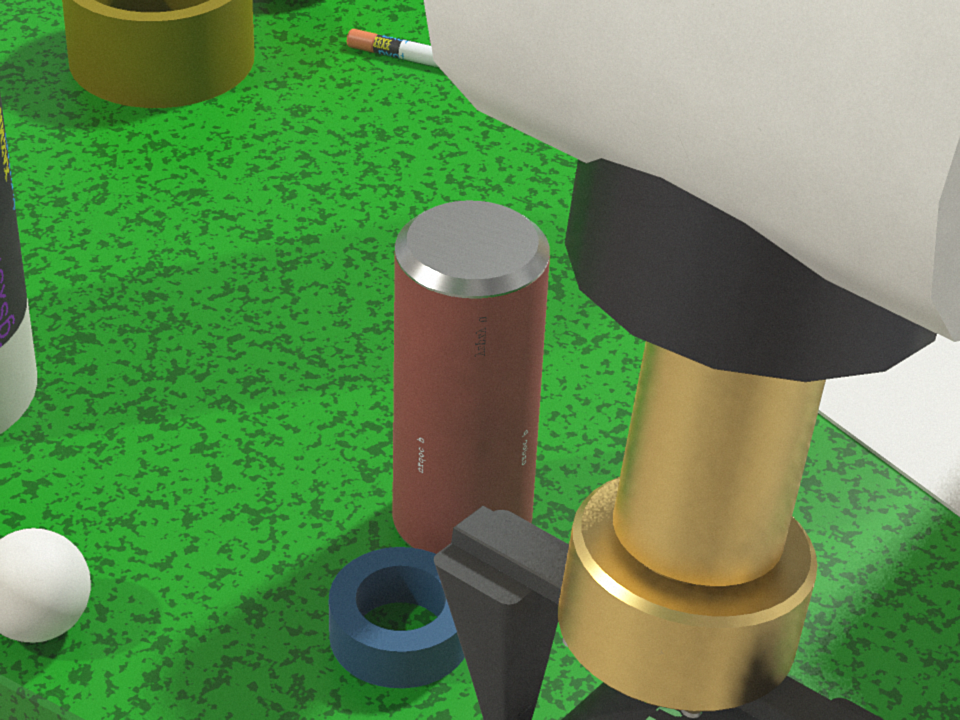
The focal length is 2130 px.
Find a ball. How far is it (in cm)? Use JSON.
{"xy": [40, 585], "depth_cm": 73.2}
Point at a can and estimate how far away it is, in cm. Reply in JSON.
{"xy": [466, 367], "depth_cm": 72.7}
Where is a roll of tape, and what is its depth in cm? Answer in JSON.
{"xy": [389, 647], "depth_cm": 73.5}
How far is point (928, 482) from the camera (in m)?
0.834
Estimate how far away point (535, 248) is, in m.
0.722
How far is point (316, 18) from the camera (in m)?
1.092
